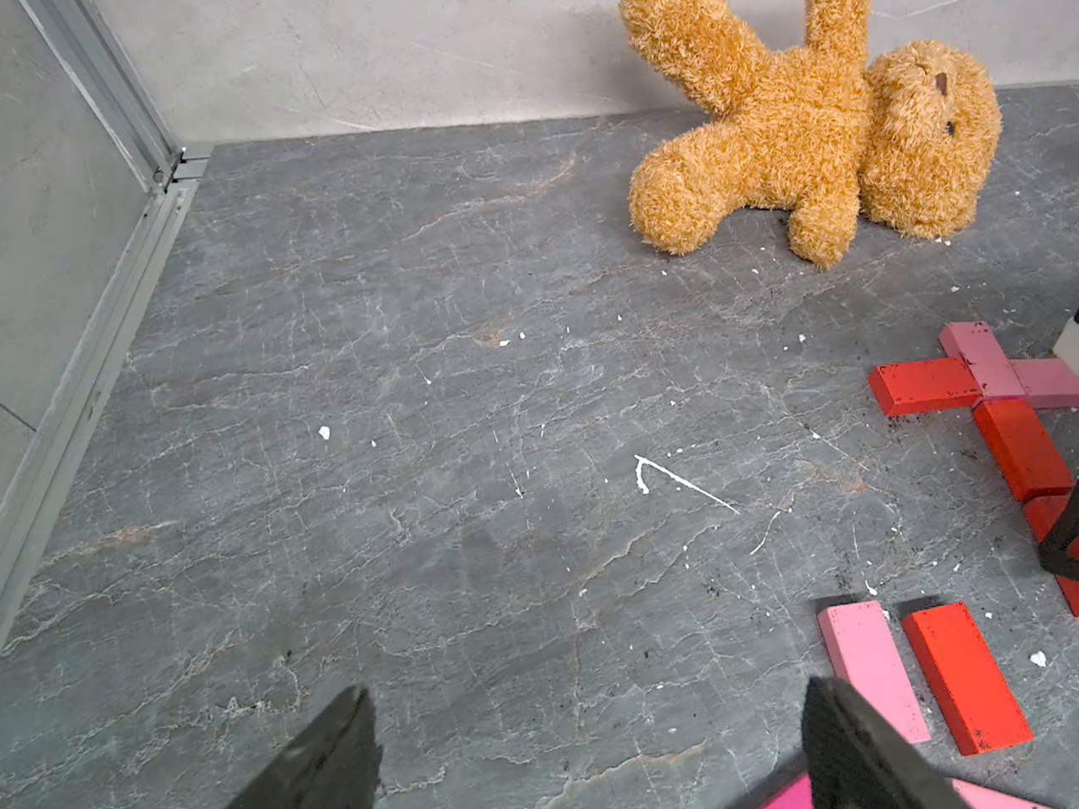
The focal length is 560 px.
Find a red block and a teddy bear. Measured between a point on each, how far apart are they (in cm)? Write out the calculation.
Red block: pixel (984, 714), depth ≈ 26.1 cm
Teddy bear: pixel (833, 136), depth ≈ 42.7 cm
Offset in the image plane ≈ 32.6 cm
Depth offset = 42.7 − 26.1 = 16.6 cm
Total distance = √(offset in the image plane² + depth offset²) = √(32.6² + 16.6²) = 36.6 cm
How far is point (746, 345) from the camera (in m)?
0.400
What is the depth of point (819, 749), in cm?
8.8
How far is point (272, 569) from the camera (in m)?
0.313
